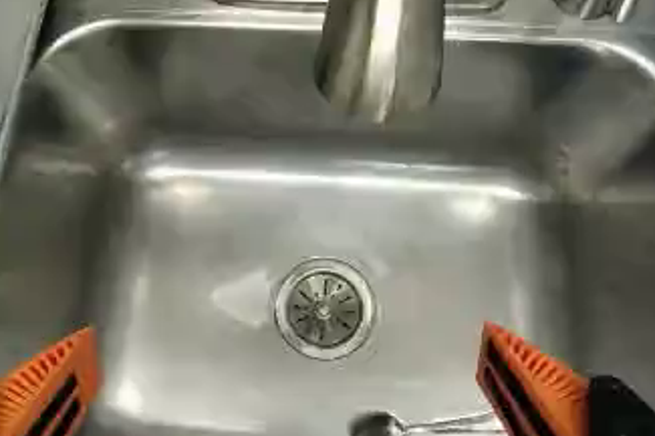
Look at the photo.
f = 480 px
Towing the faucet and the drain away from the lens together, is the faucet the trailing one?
yes
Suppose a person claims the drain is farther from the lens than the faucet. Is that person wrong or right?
right
